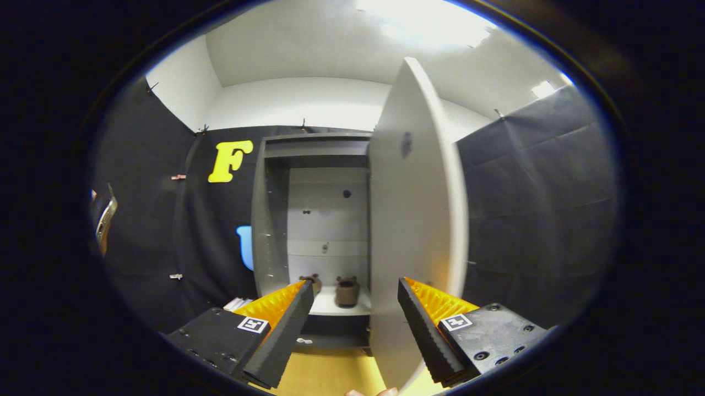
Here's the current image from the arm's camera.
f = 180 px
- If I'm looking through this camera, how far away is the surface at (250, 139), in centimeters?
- 86.7 cm
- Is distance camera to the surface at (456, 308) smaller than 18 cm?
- yes
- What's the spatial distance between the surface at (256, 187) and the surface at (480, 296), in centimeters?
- 119.2 cm
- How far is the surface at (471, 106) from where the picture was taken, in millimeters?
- 1364 mm
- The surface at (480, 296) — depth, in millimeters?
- 709 mm
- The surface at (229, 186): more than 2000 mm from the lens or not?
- no
